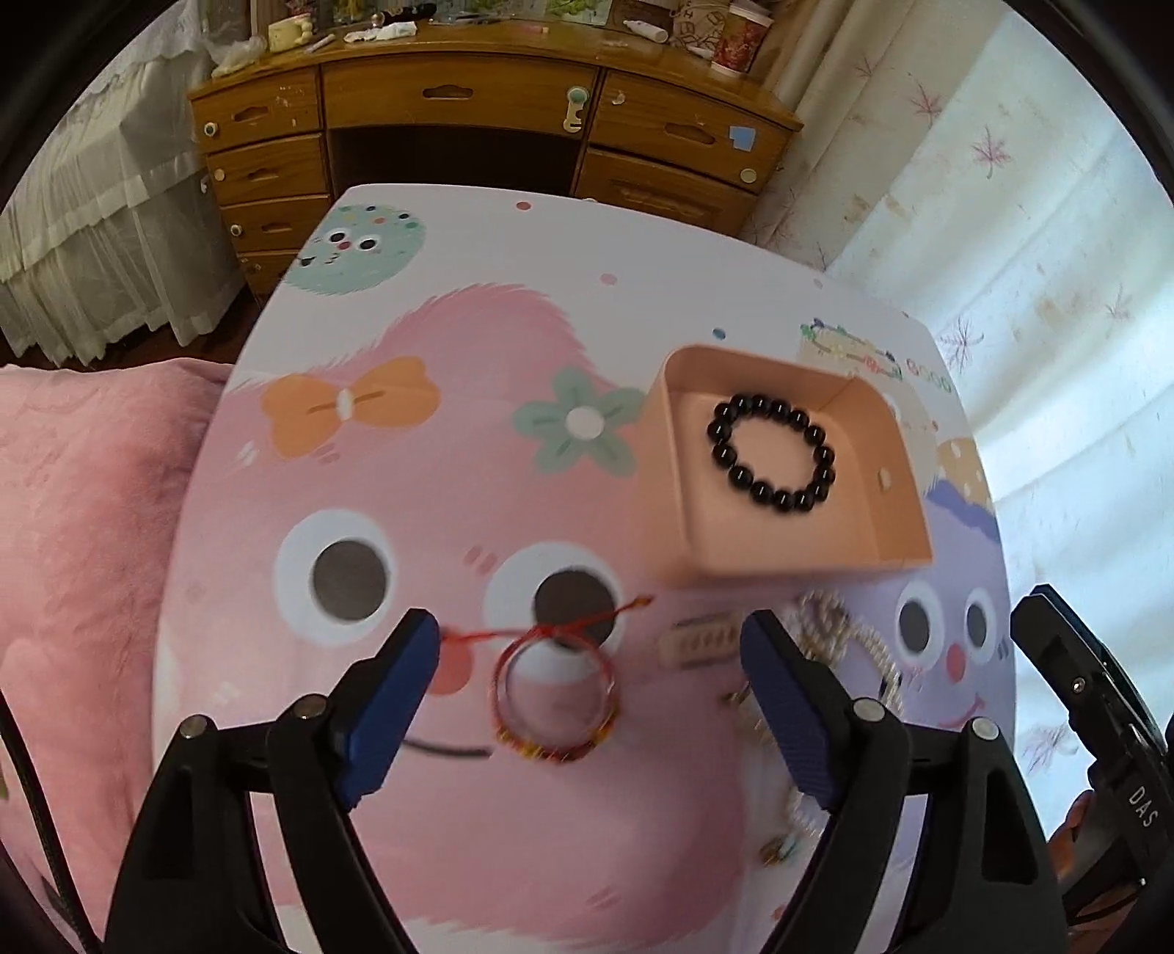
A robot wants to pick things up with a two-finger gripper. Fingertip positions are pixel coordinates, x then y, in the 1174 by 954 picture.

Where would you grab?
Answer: [[771, 475], [781, 532]]

